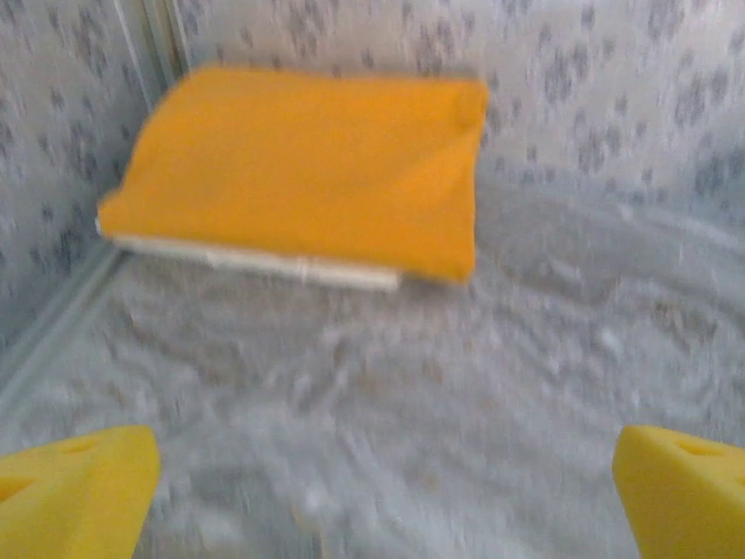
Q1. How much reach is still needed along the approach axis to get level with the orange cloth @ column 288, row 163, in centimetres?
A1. 27.2 centimetres.

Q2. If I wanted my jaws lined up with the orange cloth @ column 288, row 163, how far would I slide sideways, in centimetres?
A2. Left 7.1 centimetres.

